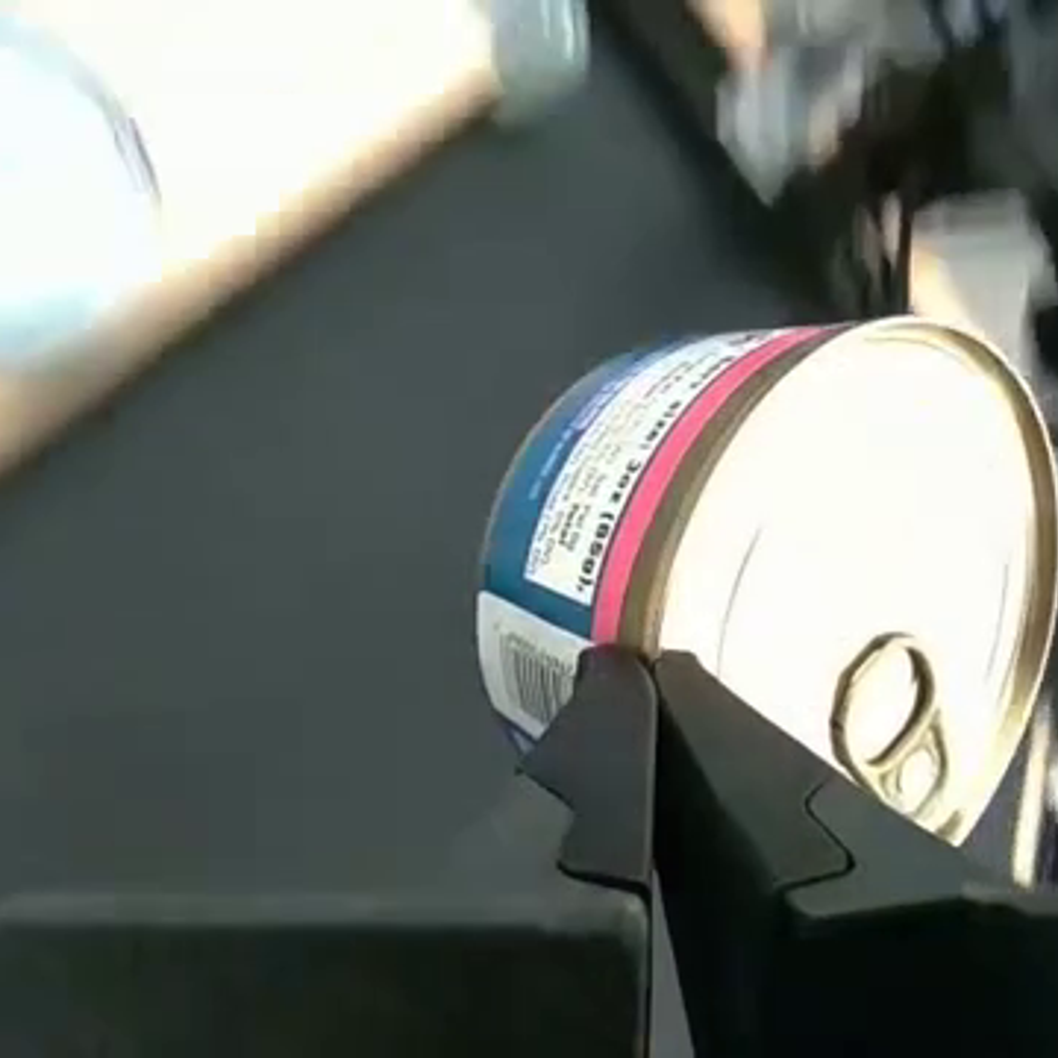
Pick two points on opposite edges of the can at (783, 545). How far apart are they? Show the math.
Physical span ~ 8.9 cm
Edges: (504, 483), (1052, 606)
Apparent span = sqrt((1052 - 504)**2 + (606 - 483)**2) = 562 px
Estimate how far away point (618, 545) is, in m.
0.117
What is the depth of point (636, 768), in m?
0.076
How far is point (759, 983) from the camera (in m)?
0.062
